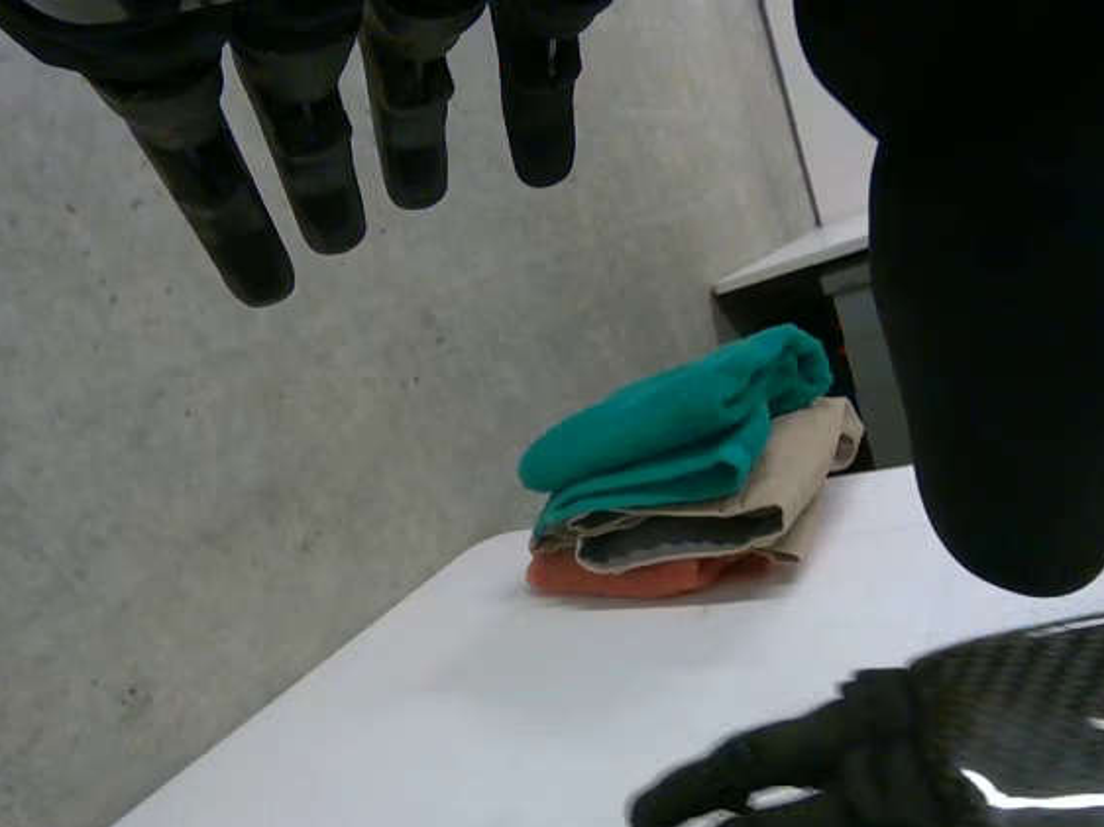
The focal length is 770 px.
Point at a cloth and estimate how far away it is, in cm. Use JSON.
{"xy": [682, 433], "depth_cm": 53.0}
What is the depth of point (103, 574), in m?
0.59
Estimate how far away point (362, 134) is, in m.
0.89
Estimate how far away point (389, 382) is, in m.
0.88
